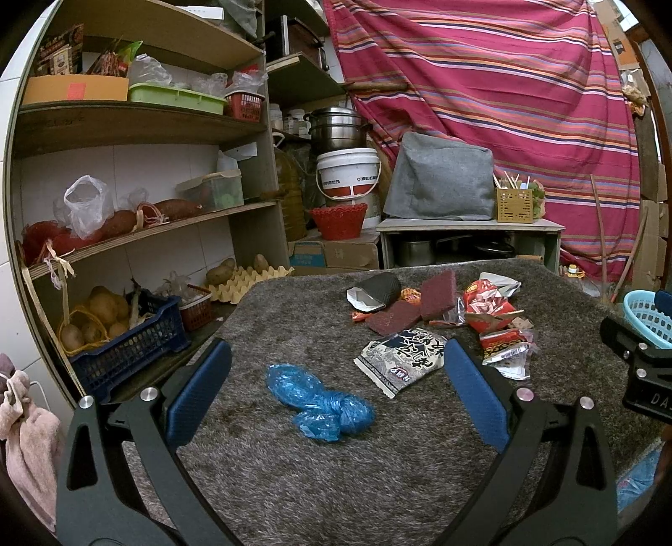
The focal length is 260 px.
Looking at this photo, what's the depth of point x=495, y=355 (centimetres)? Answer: 25.2 cm
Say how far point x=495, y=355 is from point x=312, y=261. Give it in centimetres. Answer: 79.2 cm
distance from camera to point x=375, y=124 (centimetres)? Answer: 122.3 cm
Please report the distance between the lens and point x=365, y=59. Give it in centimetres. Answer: 108.6 cm
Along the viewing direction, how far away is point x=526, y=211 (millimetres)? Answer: 778 mm
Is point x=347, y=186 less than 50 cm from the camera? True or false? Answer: false
